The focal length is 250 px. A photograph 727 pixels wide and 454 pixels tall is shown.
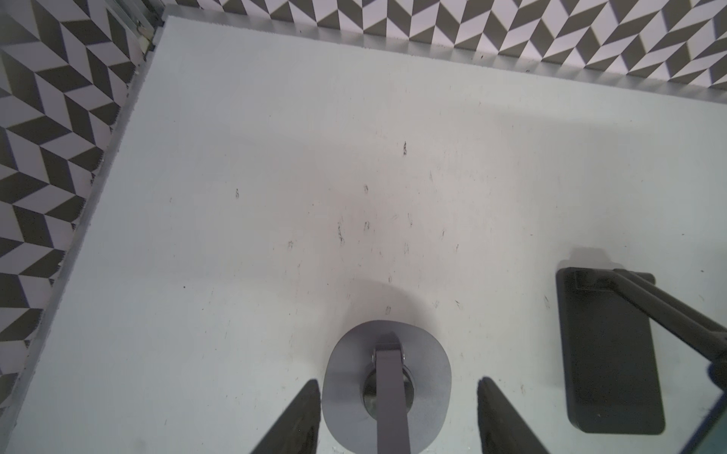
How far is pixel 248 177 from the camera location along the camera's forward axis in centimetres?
22.2

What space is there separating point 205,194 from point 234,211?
3.0 cm

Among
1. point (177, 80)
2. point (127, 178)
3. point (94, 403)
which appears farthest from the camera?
point (177, 80)

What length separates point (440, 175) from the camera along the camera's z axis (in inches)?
9.18

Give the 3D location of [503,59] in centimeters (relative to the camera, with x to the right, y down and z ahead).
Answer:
(12.4, -19.9, 28.6)

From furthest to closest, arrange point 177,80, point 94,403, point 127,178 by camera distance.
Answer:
point 177,80
point 127,178
point 94,403

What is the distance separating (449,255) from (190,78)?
290mm

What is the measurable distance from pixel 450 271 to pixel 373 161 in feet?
0.375

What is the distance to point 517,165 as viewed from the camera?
0.789 ft

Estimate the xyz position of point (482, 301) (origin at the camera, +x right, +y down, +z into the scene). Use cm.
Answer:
(7.3, 4.0, 20.9)

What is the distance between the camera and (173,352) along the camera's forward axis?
188mm

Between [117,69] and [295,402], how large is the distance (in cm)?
39.5

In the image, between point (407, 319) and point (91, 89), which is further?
point (91, 89)

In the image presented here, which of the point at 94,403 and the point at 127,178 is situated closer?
the point at 94,403

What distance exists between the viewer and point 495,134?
0.811ft

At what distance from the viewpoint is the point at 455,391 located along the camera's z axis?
193 millimetres

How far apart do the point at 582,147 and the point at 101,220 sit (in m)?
0.430

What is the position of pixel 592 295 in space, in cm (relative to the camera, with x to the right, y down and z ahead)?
(16.2, 3.5, 20.8)

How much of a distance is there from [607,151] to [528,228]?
119 millimetres

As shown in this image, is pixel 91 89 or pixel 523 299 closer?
pixel 523 299

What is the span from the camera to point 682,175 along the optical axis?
25.1 cm

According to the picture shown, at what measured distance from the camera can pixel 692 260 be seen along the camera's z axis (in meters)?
0.230

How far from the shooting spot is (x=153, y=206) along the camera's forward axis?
21.3 centimetres
